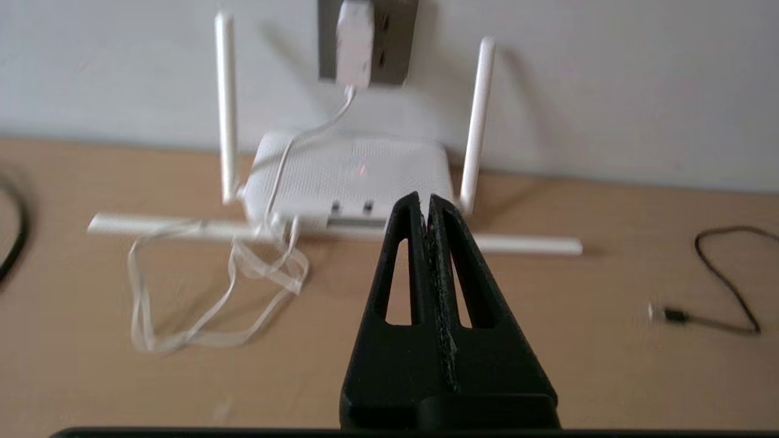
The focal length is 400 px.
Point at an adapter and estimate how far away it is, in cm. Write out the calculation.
Position in the image: (355, 41)
Endpoints: (336, 43), (373, 44)
Apparent size = √((373 − 336)² + (44 − 43)²) = 37 px
Actual size ≈ 3.3 cm
Distance = focal length × actual size / apparent size = 400 × 3.3 / 37 = 35.7 cm
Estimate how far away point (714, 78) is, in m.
0.418
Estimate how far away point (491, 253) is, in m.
0.420
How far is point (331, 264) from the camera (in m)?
0.393
